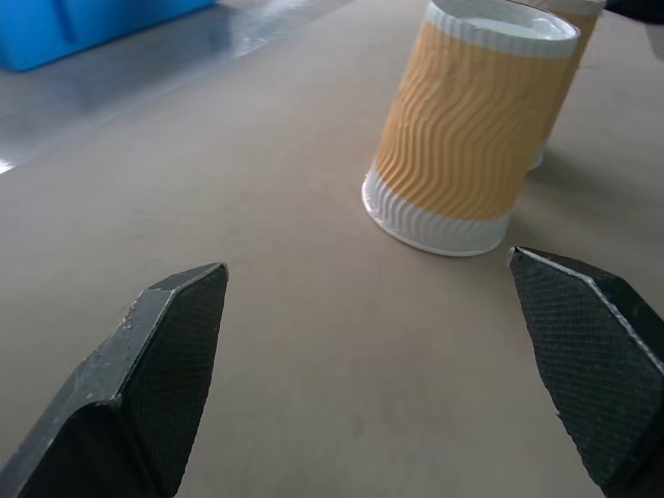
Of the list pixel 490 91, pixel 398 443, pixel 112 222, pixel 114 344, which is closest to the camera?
pixel 114 344

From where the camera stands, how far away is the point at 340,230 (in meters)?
0.177

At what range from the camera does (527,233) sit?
7.56 inches

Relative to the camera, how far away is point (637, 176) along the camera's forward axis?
24.1cm

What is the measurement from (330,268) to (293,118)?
11.7 cm

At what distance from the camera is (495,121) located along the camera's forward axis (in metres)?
0.145

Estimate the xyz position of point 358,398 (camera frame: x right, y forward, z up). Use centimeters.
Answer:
(0.8, 12.3, -4.4)

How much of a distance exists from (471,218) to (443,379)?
0.229 ft

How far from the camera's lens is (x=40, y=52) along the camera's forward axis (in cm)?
24.6

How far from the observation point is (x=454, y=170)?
15.6 centimetres

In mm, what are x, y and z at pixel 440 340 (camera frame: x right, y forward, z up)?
(37, 142, -31)

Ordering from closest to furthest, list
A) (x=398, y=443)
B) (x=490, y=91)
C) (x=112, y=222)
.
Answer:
(x=398, y=443) → (x=490, y=91) → (x=112, y=222)

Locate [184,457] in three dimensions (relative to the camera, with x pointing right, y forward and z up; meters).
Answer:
(-0.027, 0.072, -0.037)

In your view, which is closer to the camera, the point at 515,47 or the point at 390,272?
the point at 515,47

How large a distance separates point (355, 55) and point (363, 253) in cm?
22.2

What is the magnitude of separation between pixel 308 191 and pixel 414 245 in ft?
0.182

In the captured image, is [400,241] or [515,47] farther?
[400,241]

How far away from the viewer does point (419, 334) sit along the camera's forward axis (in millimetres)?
143

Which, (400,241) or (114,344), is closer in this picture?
(114,344)

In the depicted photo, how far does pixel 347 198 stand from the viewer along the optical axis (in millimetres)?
193

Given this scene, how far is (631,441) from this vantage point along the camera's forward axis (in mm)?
62

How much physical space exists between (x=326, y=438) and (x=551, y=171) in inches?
7.85

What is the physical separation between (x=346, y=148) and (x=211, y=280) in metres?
0.152
